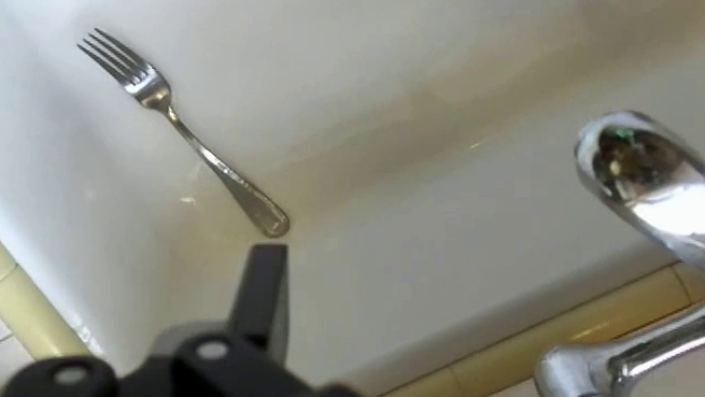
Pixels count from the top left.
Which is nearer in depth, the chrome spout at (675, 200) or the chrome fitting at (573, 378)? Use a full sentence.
For the chrome spout at (675, 200) versus the chrome fitting at (573, 378), closer to the camera is the chrome spout.

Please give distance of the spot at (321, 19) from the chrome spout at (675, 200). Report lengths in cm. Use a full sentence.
The direct distance between the spot at (321, 19) and the chrome spout at (675, 200) works out to 37.9 centimetres.

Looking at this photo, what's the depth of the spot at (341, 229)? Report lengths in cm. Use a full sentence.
The distance between the lens and the spot at (341, 229) is 62.5 centimetres.

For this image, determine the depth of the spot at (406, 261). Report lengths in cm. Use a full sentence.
As far as I can tell, the spot at (406, 261) is 57.4 centimetres from the camera.

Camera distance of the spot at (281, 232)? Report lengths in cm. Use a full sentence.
The estimated depth of the spot at (281, 232) from the camera is 63.6 centimetres.

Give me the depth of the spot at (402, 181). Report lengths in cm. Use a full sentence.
The scene depth at the spot at (402, 181) is 61.9 centimetres.

